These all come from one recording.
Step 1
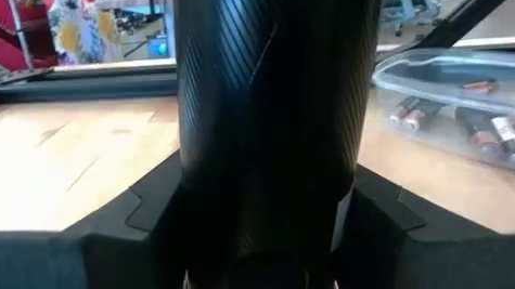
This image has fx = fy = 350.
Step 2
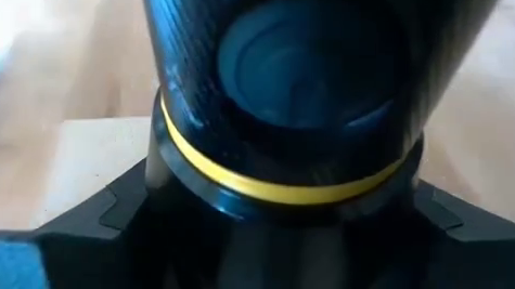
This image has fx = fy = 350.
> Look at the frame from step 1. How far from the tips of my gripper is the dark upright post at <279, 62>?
5.6 centimetres
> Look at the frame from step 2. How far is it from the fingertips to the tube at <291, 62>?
6.6 centimetres
